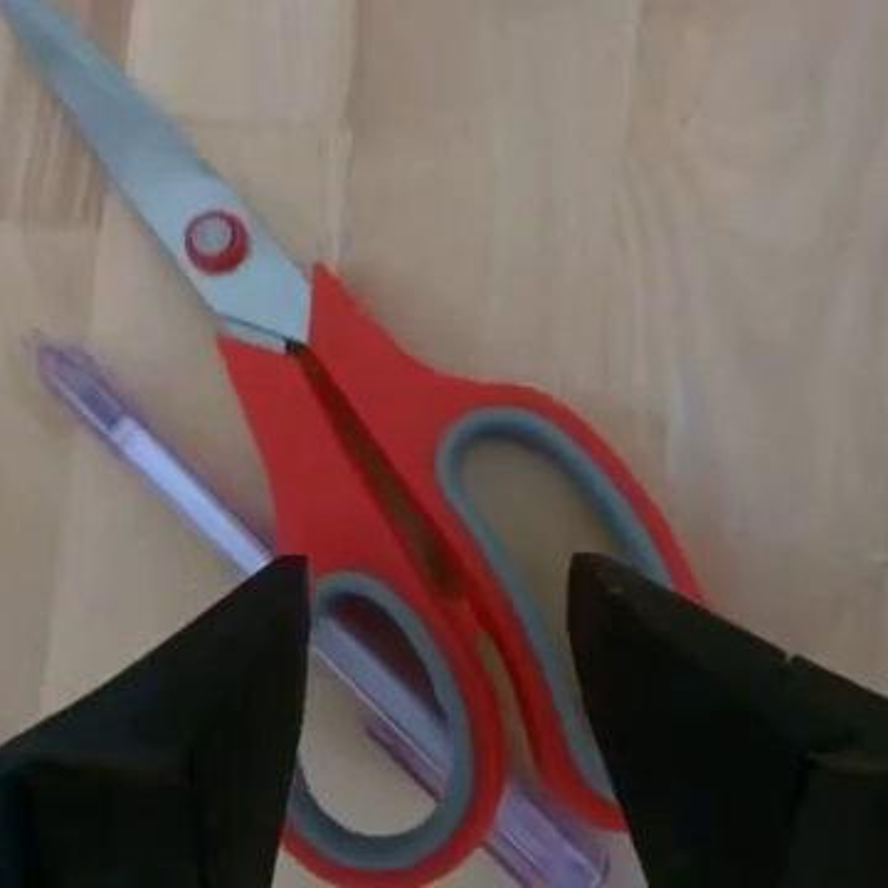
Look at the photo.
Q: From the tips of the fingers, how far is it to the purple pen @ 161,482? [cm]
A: 6.5
